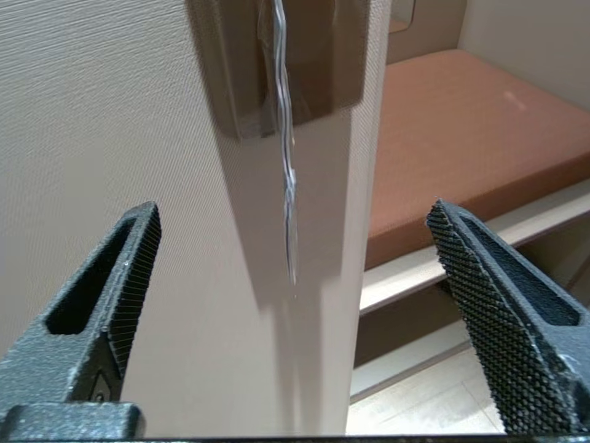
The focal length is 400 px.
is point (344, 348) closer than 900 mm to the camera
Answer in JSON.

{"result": true}

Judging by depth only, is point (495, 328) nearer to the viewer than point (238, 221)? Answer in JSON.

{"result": true}

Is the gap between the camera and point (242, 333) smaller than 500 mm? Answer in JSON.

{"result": true}

